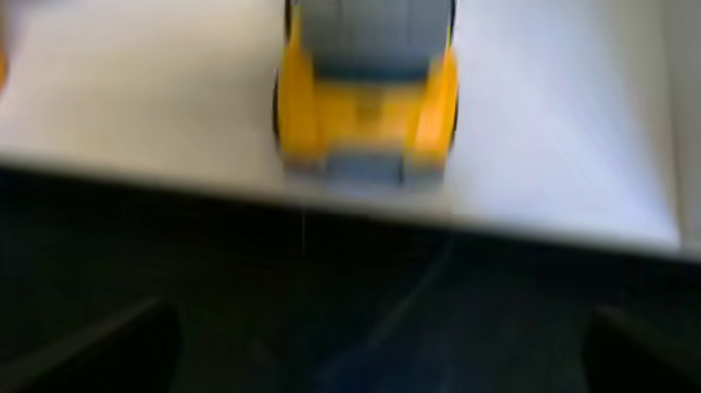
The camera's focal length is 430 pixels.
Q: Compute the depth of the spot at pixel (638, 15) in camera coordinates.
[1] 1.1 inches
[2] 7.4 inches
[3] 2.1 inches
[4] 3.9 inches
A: [2]
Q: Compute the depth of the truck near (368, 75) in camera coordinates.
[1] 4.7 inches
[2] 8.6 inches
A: [1]
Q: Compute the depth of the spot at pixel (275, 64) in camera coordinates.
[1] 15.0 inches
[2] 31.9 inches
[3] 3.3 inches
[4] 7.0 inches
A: [4]
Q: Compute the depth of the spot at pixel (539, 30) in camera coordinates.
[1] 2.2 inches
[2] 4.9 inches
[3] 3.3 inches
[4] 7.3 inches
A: [4]
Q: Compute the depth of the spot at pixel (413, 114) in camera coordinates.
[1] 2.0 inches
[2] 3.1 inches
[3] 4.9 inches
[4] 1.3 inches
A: [3]
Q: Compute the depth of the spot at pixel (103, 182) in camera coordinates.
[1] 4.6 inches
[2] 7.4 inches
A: [2]
